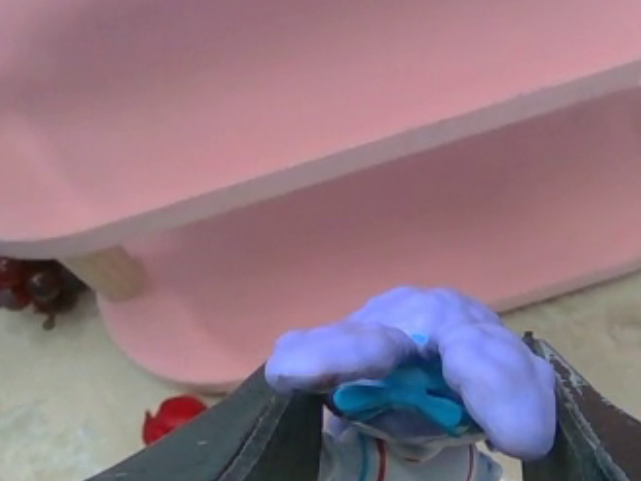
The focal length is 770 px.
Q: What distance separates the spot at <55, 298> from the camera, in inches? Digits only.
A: 20.2
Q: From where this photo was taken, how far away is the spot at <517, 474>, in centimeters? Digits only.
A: 39.4
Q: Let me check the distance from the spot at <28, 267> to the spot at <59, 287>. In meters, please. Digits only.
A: 0.021
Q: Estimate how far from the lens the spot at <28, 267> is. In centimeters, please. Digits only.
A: 49.4
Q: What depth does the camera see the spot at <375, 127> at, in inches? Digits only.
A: 11.4
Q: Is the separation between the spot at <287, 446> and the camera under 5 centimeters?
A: No
